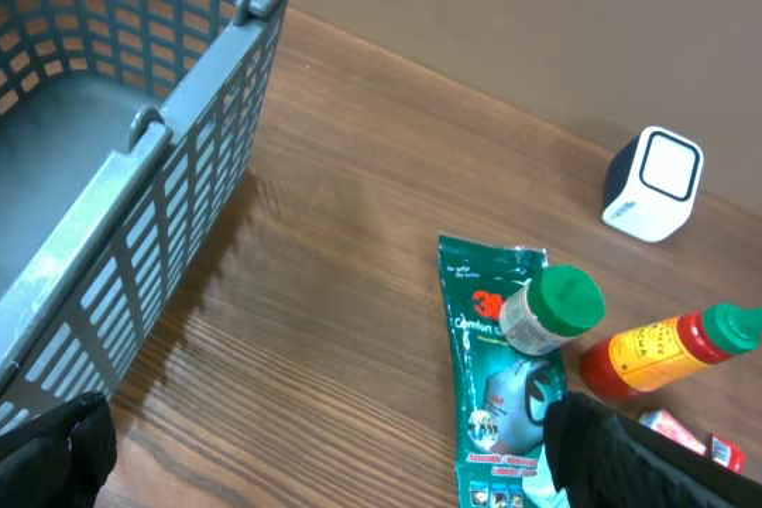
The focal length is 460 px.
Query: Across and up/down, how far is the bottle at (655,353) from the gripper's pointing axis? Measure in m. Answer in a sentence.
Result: It's 0.287 m right and 0.187 m down in the gripper's frame.
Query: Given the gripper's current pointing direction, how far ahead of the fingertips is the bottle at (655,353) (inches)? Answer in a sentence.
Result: In the pointing direction, the distance still to close between the jaws and the bottle at (655,353) is 10.1 in.
